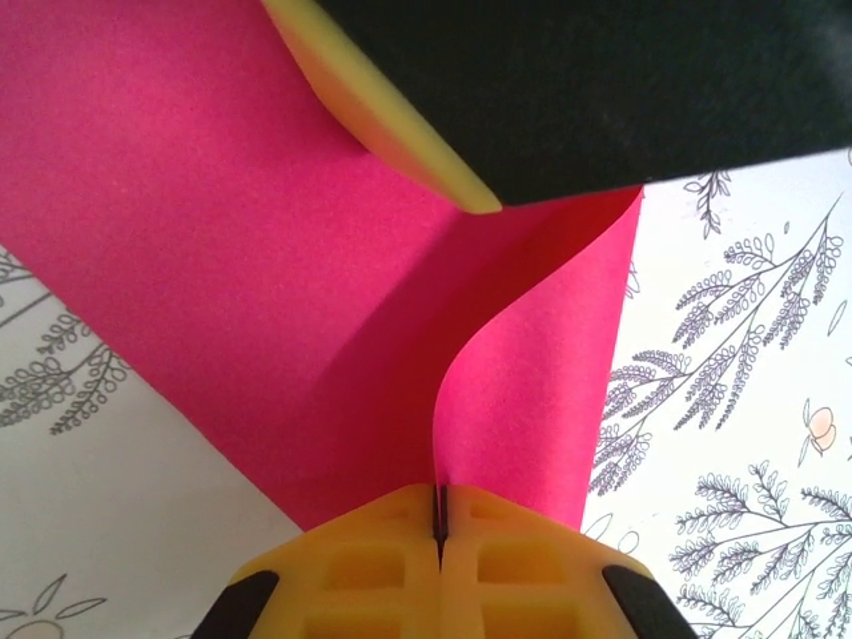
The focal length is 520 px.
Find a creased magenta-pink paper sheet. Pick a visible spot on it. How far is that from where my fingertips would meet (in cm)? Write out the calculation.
Where the fingertips would meet: at (440, 510), depth ~ 9.4 cm
Creased magenta-pink paper sheet: at (297, 293), depth ~ 8.8 cm
Forward = object depth - fingertip depth = 8.8 - 9.4 = -0.6 cm
Right of the fingertips ~ -2.4 cm
Down from the fingertips ~ -3.9 cm
Distance = sqrt(forward**2 + right**2 + down**2) = sqrt((-0.6)**2 + (-2.4)**2 + (-3.9)**2) = 4.6 cm
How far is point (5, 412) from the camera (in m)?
0.078
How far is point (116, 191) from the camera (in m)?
0.078
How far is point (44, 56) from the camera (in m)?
0.073
